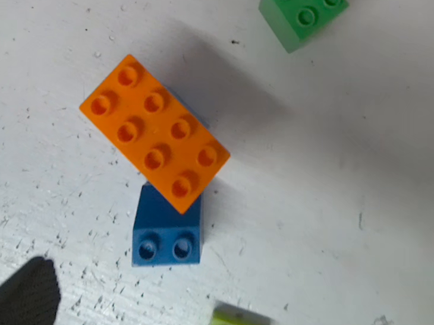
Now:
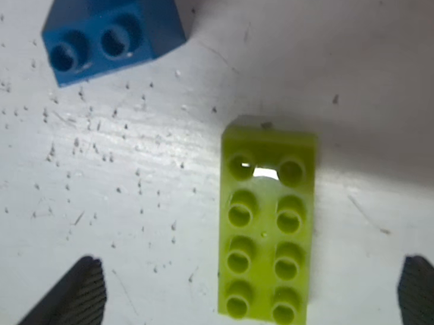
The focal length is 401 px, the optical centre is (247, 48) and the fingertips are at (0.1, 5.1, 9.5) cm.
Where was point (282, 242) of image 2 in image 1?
out of view
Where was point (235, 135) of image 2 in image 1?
[218, 318]
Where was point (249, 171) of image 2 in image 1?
out of view
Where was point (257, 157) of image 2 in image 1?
out of view
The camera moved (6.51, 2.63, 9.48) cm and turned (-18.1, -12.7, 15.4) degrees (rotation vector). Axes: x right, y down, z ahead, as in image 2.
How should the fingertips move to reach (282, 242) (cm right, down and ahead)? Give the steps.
Match in image 1: out of view, so can't triangulate
Depth ≈ 13.8 cm
Right of the camera ≈ 1.2 cm
Down from the camera ≈ 6.2 cm
From the fingertips = (right, down, depth) - fingertips = (1.2, 6.2, 13.8) - (0.1, 5.1, 9.5) = (1.1, 1.1, 4.3) cm
If I closed now, would that point be between the fingertips? no
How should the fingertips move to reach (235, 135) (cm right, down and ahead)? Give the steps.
Match in image 1: (218, 318)
Lens distortion: small
Without the rotation = (218, 318) rotated by (18.1, 12.7, -15.4) degrees = (354, 154)
Parallax in x = 354 - 235 = 119 px
Pixels from centre = 354 - 247 = 107 px
Depth = (focal length · move right - pixels from centre · move ahead) / parallax = (401 · 6.51 - 107 · 9.48) / 119 = (2610.51 - 1014.36) / 119 = 1596.15 / 119 = 13.4 cm
Right of the camera ≈ -0.4 cm
Down from the camera ≈ 2.7 cm
From the fingertips = (right, down, depth) - fingertips = (-0.4, 2.7, 13.4) - (0.1, 5.1, 9.5) = (-0.5, -2.4, 3.9) cm
If I closed now, would that point be between the fingertips? no
